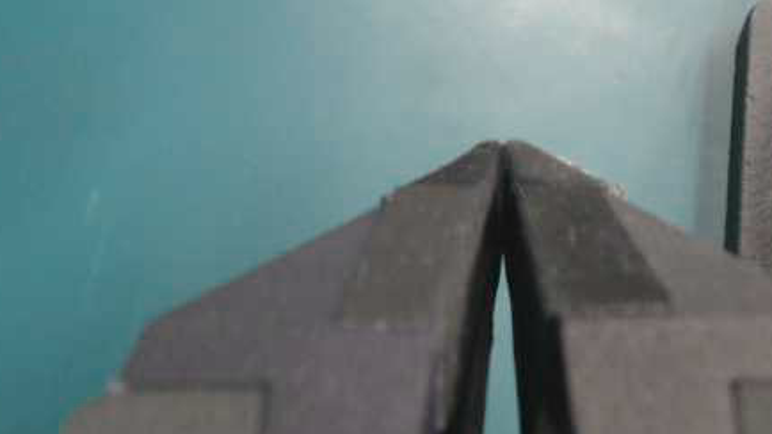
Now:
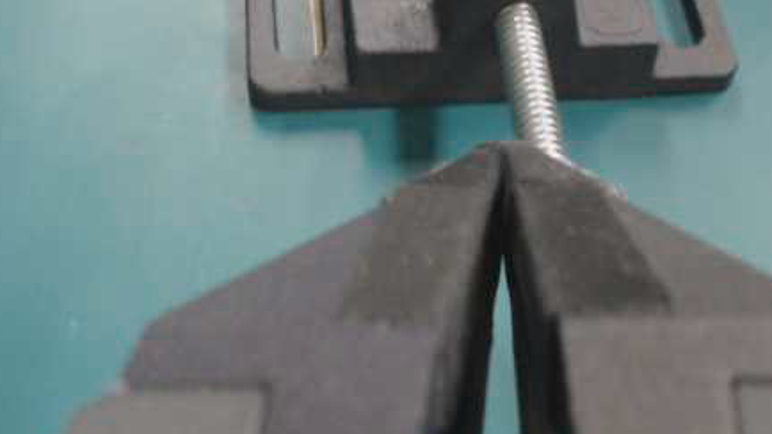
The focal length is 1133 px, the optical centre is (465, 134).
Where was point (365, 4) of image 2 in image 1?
out of view
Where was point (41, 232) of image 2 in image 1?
out of view
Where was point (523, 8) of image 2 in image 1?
out of view
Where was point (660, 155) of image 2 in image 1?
out of view
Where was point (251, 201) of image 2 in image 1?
out of view
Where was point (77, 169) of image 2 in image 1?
out of view
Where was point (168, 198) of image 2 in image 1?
out of view
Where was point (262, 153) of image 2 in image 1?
out of view
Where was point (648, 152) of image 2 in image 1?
out of view
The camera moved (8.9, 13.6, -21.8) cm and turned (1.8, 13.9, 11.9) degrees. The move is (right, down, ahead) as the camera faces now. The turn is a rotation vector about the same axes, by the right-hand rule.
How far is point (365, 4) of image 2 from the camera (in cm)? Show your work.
Match in image 1: out of view, so can't triangulate
Depth ≈ 36.5 cm
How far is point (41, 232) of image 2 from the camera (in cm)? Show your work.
Match in image 1: out of view, so can't triangulate
Depth ≈ 33.3 cm
